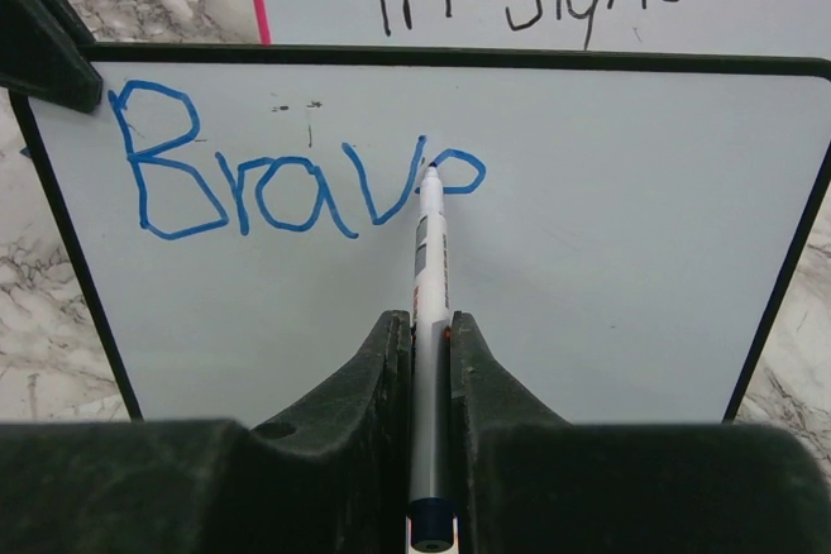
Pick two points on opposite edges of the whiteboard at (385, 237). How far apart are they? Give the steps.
Physical size ≈ 29.9 cm
Endpoints: (62, 232), (802, 245)
Apparent size = sqrt((802 - 62)^2 + (245 - 232)^2) = 740 px
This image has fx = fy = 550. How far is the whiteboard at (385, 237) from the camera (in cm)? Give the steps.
Distance = focal length * physical size / apparent size = 550 * 29.9 / 740 = 22.2 cm
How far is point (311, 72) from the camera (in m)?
0.18
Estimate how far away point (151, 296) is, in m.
0.23
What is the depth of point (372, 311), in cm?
23.1
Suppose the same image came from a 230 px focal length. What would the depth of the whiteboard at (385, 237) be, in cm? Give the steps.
Distance = focal length * physical size / apparent size = 230 * 29.9 / 740 = 9.3 cm
